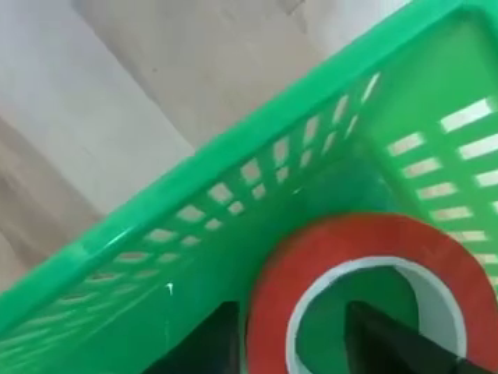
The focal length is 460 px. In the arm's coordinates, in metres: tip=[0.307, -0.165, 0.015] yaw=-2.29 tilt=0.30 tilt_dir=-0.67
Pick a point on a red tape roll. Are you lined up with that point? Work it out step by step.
Red tape roll: at (350, 243)
Going straight down, the gripper lands at: (303, 324)
Error right in the picture ≈ 0.011 m
Error up in the picture ≈ 0.019 m
Picture right, in the arm's axes = (cos(yaw), sin(yaw)) = (cos(-2.29), sin(-2.29)) = (-0.659, -0.752)
Picture up, in the arm's axes = (-sin(yaw), cos(yaw)) = (0.752, -0.659)
Move = error right × picture right + error up × picture up = 0.011 × (-0.659, -0.752) + 0.019 × (0.752, -0.659) = (0.007, -0.021) m
New position = tip + move = (0.307, -0.165) + (0.007, -0.021) = (0.314, -0.186) m
Length of the move = √(0.007² + (-0.021)²) = 0.022 m
Lined up (within 0.02 m)? 0.022 ≥ 0.02, so no
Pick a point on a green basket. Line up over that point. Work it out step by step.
Green basket: at (440, 85)
Going straight down, the gripper lands at: (303, 324)
Error right in the picture ≈ 0.025 m
Error up in the picture ≈ 0.051 m
Picture right, in the arm's axes = (cos(yaw), sin(yaw)) = (cos(-2.29), sin(-2.29)) = (-0.659, -0.752)
Picture up, in the arm's axes = (-sin(yaw), cos(yaw)) = (0.752, -0.659)
Move = error right × picture right + error up × picture up = 0.025 × (-0.659, -0.752) + 0.051 × (0.752, -0.659) = (0.022, -0.052) m
New position = tip + move = (0.307, -0.165) + (0.022, -0.052) = (0.329, -0.217) m
Length of the move = √(0.022² + (-0.052)²) = 0.056 m
Lined up before moving (within 0.02 m)? 0.056 ≥ 0.02, so no
